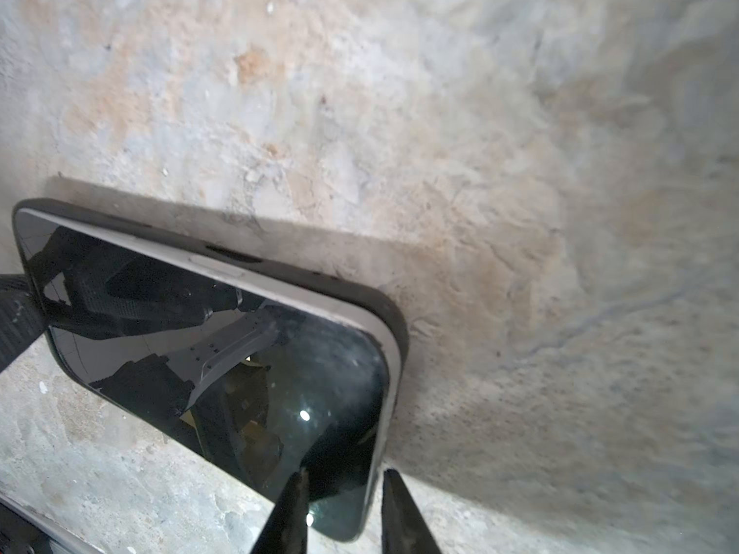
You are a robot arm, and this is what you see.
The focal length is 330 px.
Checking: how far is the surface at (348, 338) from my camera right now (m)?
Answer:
0.07 m.
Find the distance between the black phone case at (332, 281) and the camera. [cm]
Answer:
9 cm.
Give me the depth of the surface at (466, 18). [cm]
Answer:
7 cm.
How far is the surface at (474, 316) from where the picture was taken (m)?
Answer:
0.08 m.
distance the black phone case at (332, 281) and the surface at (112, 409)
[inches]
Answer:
6 in.
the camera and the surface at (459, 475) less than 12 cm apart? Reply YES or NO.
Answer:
YES.
